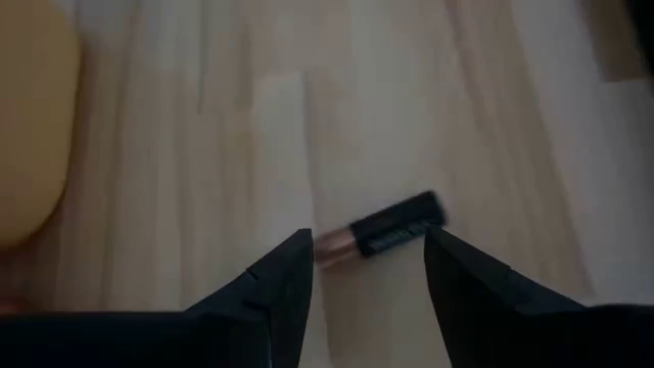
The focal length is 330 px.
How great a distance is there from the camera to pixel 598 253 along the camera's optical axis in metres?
0.115

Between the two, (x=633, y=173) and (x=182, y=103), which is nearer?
(x=633, y=173)

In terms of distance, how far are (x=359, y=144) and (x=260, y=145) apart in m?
0.043

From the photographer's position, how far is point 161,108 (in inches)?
6.09

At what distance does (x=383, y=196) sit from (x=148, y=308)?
105 millimetres

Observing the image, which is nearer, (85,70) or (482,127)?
(482,127)

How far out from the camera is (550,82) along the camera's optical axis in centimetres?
13.0

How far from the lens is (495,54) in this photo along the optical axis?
0.446 ft

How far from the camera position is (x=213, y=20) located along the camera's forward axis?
16.2 cm

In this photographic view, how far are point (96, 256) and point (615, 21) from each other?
0.236 meters

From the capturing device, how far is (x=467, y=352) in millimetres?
75

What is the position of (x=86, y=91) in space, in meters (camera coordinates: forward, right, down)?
(0.164, -0.121, -0.048)

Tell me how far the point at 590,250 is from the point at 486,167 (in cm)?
4.5

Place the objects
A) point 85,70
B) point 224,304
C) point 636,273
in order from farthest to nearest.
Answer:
point 85,70
point 636,273
point 224,304

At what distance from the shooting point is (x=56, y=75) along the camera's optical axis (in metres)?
0.150

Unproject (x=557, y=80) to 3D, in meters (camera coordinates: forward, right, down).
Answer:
(0.130, 0.090, -0.042)

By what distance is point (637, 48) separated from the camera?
0.127 meters

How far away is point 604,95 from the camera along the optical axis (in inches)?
4.96

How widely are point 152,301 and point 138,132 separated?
0.250ft

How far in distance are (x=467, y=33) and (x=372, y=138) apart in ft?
0.201

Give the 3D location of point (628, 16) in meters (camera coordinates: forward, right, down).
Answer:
(0.130, 0.118, -0.067)

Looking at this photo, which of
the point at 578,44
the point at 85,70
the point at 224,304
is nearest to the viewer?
the point at 224,304

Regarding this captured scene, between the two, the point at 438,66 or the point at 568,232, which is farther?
the point at 438,66
